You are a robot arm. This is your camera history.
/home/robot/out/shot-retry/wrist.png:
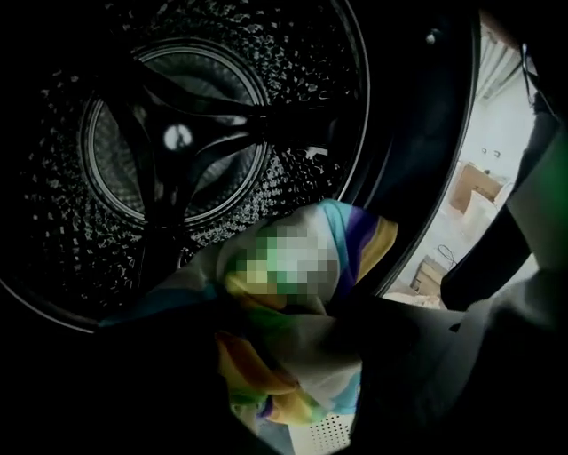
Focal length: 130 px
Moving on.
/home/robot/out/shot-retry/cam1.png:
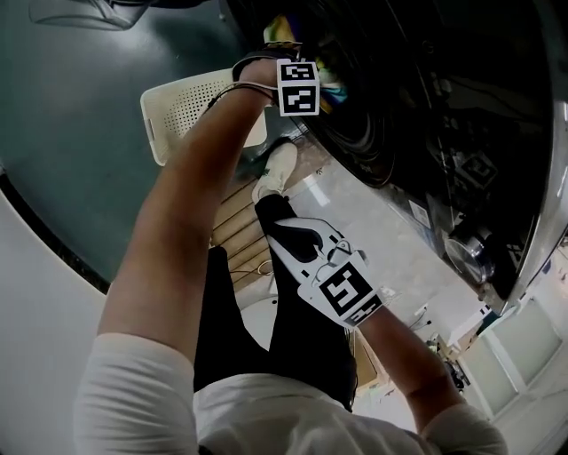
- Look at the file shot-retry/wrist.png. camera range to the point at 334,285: 3.9 inches
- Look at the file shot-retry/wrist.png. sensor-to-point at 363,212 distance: 4.6 inches
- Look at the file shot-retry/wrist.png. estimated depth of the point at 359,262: 4.2 inches
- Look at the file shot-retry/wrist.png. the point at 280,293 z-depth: 3.7 inches
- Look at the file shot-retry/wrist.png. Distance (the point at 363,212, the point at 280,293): 4.0 inches
